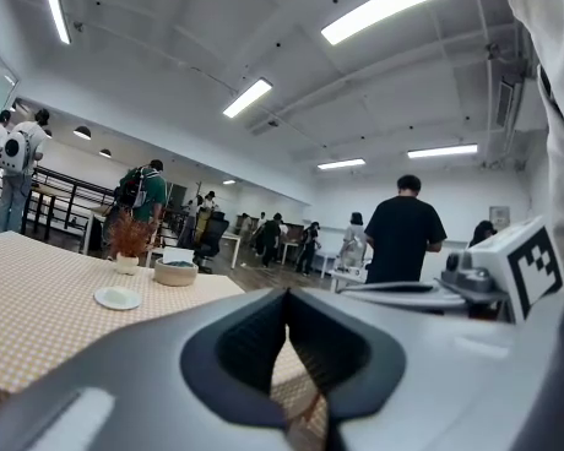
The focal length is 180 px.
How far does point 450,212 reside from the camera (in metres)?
3.30

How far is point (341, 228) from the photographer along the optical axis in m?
5.13

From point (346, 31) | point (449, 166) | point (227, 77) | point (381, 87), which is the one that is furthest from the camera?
point (449, 166)

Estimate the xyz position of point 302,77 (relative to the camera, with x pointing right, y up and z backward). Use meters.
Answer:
(0.339, 2.392, -2.417)

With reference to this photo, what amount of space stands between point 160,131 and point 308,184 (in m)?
4.29

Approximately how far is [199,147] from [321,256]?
167.03 inches

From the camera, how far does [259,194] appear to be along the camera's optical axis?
5685 millimetres

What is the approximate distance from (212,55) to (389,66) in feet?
9.12

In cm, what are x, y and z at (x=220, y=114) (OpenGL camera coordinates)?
(-142.4, 248.3, -358.6)

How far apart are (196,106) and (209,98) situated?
0.32 metres

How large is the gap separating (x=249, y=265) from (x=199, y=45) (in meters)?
4.77

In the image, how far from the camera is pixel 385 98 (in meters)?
2.35

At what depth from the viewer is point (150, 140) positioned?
9.282ft

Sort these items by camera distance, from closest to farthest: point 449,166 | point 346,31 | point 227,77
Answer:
point 346,31, point 227,77, point 449,166

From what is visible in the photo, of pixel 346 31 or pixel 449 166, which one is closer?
pixel 346 31

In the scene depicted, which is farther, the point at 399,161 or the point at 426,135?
the point at 399,161

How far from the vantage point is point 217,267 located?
376.8 centimetres

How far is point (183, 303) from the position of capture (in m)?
0.65

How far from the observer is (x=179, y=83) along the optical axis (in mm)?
2851

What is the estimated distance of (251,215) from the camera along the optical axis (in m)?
5.74

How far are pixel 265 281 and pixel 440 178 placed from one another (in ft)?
15.17

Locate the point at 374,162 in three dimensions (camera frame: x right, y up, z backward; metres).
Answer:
(2.426, 1.590, -4.316)

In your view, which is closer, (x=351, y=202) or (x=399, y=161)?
(x=399, y=161)
